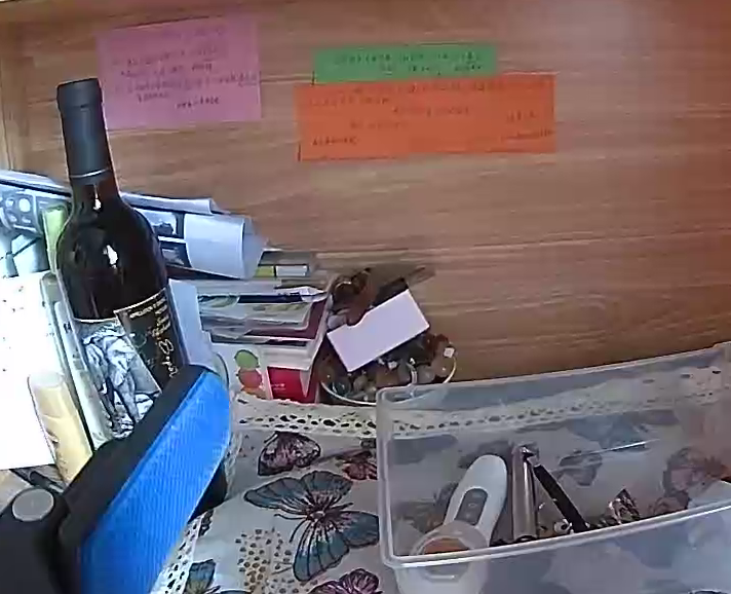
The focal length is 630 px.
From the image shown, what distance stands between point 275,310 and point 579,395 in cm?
23.6

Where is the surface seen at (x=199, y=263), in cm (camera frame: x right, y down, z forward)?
(-11.2, -2.0, 41.7)

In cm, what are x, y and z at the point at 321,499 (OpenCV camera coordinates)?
(-3.2, 13.4, 40.4)

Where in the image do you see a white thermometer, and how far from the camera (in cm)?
[477, 499], 37.2 cm

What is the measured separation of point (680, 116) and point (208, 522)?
0.472 meters

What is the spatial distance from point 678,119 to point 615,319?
184 millimetres

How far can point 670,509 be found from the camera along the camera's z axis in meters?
0.354

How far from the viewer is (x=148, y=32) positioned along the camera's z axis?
461 millimetres

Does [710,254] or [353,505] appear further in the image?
[710,254]

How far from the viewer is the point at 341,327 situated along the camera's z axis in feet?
1.538

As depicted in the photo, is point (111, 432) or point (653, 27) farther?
point (653, 27)

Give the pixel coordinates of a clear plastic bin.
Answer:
(594, 402)

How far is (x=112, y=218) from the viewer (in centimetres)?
34.9

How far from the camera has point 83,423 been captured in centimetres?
42.4

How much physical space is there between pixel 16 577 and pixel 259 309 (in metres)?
0.358

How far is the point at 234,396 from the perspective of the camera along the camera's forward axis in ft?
1.440

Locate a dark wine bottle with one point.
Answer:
(108, 257)

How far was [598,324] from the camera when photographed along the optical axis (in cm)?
53.2

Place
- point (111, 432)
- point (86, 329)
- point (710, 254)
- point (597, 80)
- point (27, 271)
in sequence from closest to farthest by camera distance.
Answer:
point (86, 329) < point (111, 432) < point (27, 271) < point (597, 80) < point (710, 254)

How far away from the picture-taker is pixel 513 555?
0.264 metres
